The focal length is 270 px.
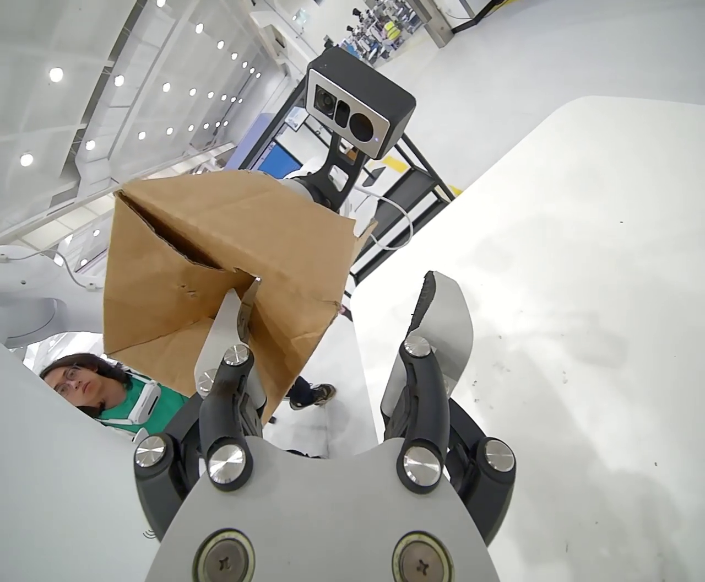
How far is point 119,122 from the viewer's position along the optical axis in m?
4.10

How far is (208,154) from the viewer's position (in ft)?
17.39

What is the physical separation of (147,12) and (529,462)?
18.072ft

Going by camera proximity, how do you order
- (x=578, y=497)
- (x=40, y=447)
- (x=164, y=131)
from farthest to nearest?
(x=164, y=131), (x=40, y=447), (x=578, y=497)

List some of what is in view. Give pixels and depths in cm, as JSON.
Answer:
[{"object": "carton", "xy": [220, 248], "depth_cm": 10.7}, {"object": "bare table", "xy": [551, 248], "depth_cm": 32.5}]

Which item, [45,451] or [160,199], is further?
[45,451]

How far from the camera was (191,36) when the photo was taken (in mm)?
4021

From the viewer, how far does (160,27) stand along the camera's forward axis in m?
3.50

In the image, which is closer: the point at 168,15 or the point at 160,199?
the point at 160,199

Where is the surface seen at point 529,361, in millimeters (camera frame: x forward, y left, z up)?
(283, -223, -81)

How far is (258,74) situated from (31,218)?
4.58 meters

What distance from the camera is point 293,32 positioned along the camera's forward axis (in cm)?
457.2

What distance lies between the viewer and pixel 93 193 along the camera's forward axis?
14.769 ft

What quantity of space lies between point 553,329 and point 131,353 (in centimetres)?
37.8

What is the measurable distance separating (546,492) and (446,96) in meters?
3.52

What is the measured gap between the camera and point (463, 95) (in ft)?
7.88

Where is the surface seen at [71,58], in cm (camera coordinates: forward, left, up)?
(279.7, 301.6, 274.4)

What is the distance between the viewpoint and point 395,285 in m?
0.55
